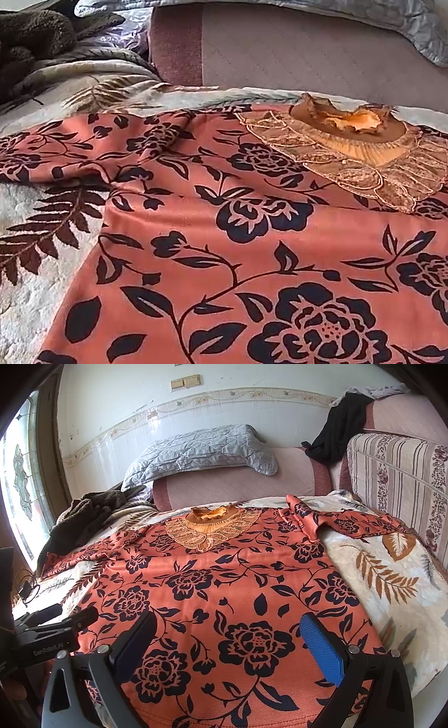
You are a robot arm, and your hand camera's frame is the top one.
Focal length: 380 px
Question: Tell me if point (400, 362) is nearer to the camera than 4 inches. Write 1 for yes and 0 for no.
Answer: 0

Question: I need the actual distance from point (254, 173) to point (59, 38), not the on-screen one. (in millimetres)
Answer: approx. 492 millimetres

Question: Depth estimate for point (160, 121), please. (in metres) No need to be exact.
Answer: approx. 0.43 metres

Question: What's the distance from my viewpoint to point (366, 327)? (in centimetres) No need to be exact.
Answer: approx. 18 centimetres

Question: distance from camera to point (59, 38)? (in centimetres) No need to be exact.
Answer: approx. 60 centimetres

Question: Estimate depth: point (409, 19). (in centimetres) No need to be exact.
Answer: approx. 55 centimetres

